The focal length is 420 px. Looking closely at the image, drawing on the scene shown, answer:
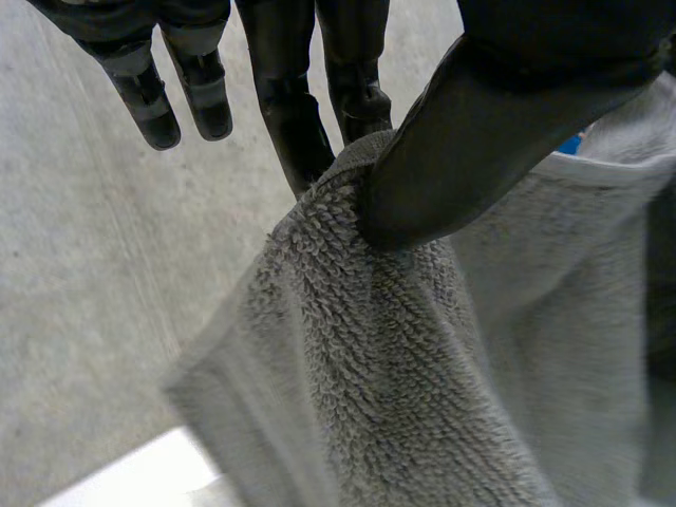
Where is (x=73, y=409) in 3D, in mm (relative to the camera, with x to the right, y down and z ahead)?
(-363, 208, 561)

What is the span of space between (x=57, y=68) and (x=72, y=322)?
0.349 meters

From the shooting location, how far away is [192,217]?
2.179 ft

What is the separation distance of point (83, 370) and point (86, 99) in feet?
1.245

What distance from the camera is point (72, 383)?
0.561 meters

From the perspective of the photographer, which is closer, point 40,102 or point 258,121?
point 40,102

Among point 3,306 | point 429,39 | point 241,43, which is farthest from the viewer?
point 429,39

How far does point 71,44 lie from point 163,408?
0.539 m

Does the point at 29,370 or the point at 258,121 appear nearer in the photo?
the point at 29,370

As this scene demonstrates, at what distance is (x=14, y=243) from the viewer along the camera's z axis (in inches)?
20.81

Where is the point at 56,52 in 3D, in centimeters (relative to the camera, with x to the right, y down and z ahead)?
(-38.6, -28.0, 56.2)

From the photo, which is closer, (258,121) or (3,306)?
(3,306)

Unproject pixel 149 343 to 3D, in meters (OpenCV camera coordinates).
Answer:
(-0.285, 0.131, 0.620)

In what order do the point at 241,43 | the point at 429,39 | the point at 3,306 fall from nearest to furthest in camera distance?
the point at 3,306
the point at 241,43
the point at 429,39

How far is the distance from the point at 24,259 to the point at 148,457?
313 mm

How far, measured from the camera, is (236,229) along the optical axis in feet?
2.320

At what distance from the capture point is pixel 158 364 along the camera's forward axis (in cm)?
62.7

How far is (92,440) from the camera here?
572 millimetres

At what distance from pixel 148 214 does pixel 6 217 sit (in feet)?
0.556

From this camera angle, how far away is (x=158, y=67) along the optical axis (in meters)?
0.642

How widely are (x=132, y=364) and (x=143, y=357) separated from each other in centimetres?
1.7

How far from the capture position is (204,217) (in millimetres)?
676

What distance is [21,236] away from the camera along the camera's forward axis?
1.750 ft
